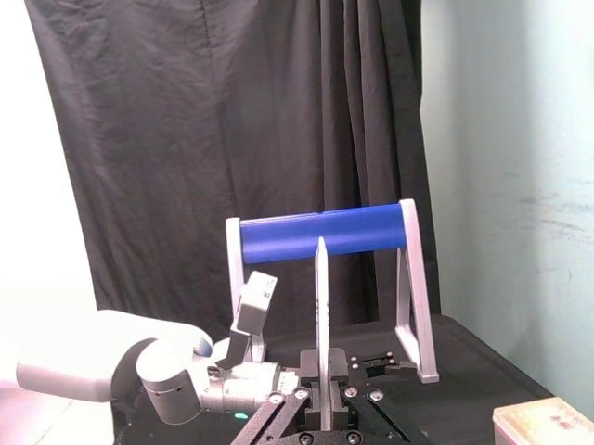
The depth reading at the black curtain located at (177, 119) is 129.3cm.
